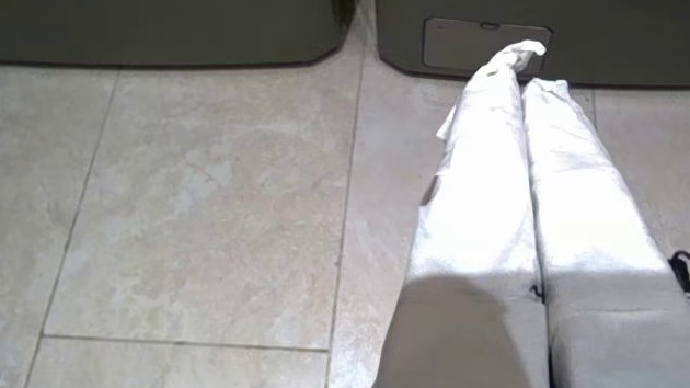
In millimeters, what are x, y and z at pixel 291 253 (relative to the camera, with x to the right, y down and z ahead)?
(-64, 75, 944)

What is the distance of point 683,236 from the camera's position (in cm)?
91.1

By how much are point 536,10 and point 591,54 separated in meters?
0.126

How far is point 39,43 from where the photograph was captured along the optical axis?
0.978 meters

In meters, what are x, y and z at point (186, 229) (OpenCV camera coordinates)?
(-0.199, 0.043, 0.966)

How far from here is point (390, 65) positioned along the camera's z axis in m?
1.039

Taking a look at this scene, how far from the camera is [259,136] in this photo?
101.0 centimetres

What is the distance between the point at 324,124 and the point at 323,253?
0.187 meters

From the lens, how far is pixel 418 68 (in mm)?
1000

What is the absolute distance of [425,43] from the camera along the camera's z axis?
941 millimetres

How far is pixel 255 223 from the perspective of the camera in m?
0.963

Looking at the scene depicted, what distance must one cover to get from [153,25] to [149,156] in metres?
0.179

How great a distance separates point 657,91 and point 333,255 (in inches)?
20.90

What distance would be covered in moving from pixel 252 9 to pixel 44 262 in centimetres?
40.9

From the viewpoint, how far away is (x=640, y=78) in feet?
3.159

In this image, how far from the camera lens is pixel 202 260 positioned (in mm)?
949

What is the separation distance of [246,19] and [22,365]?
0.489 m

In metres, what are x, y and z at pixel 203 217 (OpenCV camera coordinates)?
(-0.180, 0.028, 0.971)
